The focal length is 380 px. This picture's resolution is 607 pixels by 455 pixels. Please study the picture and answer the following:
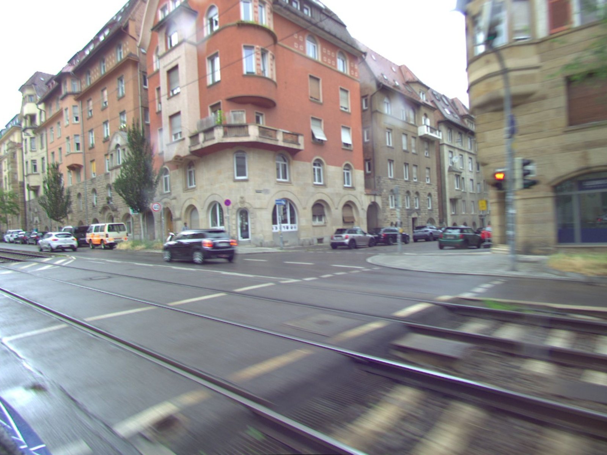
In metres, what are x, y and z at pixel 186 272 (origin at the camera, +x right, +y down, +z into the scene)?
(-4.06, 1.50, 13.18)

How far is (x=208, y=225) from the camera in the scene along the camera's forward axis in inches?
1095

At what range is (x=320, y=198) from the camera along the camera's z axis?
102ft

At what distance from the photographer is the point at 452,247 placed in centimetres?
2303

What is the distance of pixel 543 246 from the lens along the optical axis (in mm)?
13449

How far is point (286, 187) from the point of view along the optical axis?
28.2 meters

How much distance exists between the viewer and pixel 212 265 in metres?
14.3

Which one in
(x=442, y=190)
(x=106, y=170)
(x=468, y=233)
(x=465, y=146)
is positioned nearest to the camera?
(x=468, y=233)

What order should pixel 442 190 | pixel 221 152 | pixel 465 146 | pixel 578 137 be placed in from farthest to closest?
1. pixel 465 146
2. pixel 442 190
3. pixel 221 152
4. pixel 578 137

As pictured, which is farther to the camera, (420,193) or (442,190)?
(442,190)

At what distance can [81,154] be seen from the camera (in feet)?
144

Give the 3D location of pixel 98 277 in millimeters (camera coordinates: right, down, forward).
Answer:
(-6579, 1576, 12237)

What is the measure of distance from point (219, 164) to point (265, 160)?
10.5 feet

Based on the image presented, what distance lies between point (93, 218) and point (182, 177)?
62.2ft

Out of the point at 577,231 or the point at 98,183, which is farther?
the point at 98,183

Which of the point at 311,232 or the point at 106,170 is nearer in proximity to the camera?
the point at 311,232

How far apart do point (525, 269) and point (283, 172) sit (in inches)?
874

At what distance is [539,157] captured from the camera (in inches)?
531

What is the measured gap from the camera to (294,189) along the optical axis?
94.4 feet

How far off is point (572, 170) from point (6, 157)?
3170 inches

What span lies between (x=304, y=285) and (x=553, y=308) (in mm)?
9902

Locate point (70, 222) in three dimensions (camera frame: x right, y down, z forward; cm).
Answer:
(-2868, -61, 4684)

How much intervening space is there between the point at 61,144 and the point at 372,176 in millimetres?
39821
